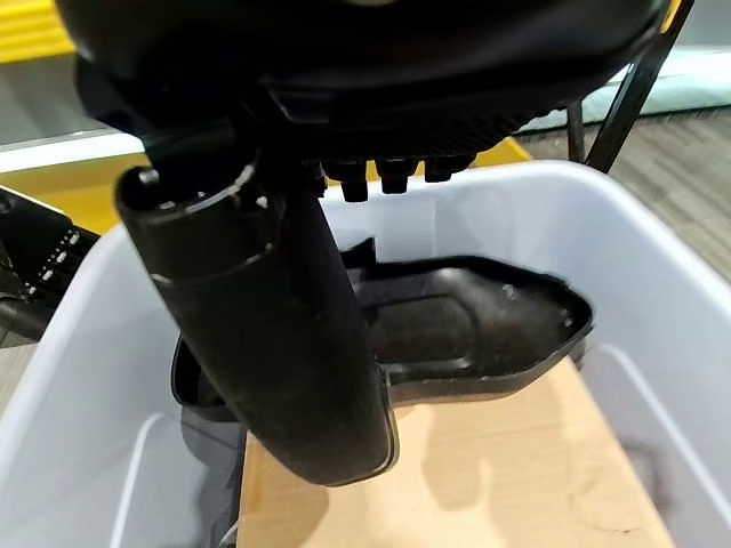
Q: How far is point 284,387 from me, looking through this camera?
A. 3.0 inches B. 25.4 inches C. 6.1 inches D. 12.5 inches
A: A. 3.0 inches
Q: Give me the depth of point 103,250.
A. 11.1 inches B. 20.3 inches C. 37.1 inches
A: A. 11.1 inches
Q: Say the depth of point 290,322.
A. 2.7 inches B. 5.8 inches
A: A. 2.7 inches
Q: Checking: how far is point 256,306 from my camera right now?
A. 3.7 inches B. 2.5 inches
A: B. 2.5 inches
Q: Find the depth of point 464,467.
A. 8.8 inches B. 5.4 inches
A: A. 8.8 inches
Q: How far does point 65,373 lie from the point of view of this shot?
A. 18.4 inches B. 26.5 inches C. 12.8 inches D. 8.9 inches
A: D. 8.9 inches
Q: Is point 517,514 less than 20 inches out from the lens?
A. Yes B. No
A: A. Yes
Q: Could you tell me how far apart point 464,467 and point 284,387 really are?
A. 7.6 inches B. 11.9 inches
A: A. 7.6 inches
